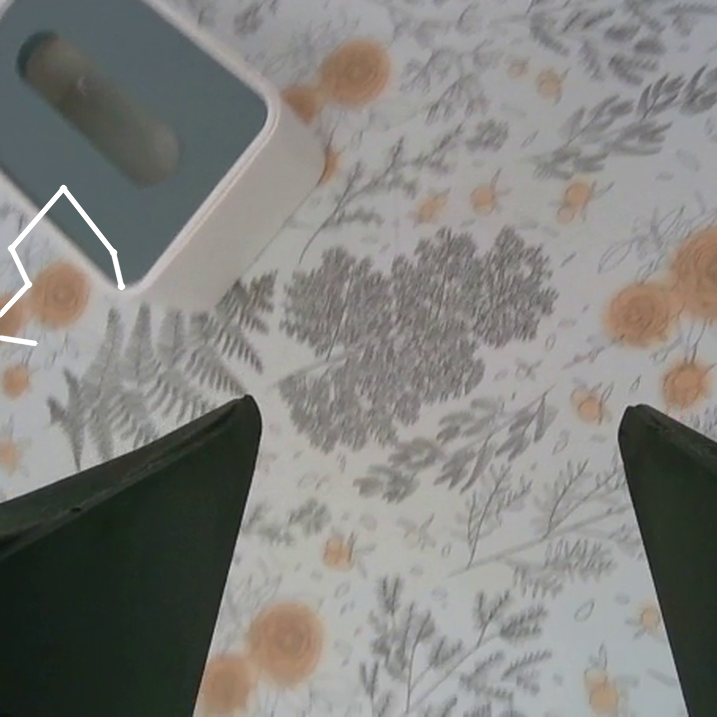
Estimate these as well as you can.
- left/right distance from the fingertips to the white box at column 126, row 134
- 15.6 centimeters left
